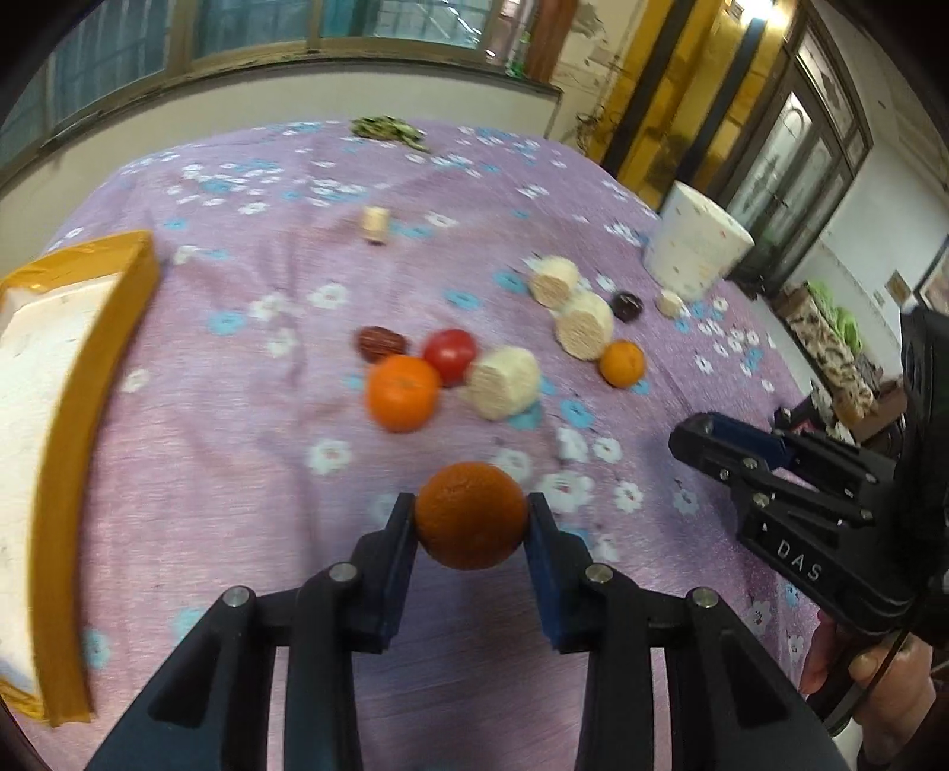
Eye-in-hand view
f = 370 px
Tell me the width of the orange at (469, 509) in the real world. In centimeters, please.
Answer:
approx. 3.4 cm
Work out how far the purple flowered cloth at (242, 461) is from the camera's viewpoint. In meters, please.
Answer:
approx. 0.144 m
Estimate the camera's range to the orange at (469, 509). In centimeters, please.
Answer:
approx. 10.3 cm
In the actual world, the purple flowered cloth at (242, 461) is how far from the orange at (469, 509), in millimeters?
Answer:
approx. 112 mm
